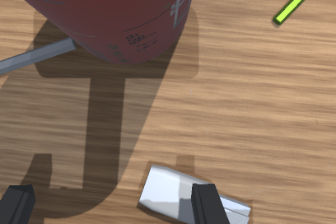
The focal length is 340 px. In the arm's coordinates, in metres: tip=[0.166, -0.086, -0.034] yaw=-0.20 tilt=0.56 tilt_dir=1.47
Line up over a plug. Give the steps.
Plug: at (176, 198)
Spot straight below the gripper: (123, 174)
Offset right in the image ≈ 0.022 m
Offset up in the image ≈ -0.008 m
Image right, in the arm's axes = (cos(yaw), sin(yaw)) = (cos(-0.20), sin(-0.20)) = (0.980, -0.199)
Image up, in the arm's axes = (-sin(yaw), cos(yaw)) = (0.199, 0.980)
Move = offset right × image right + offset up × image up = 0.022 × (0.980, -0.199) + (-0.008) × (0.199, 0.980) = (0.020, -0.012) m
New position = tip + move = (0.166, -0.086) + (0.020, -0.012) = (0.186, -0.098) m
Length of the move = √(0.020² + (-0.012)²) = 0.023 m
Lined up already (within 0.02 m)? 0.023 ≥ 0.02, so no
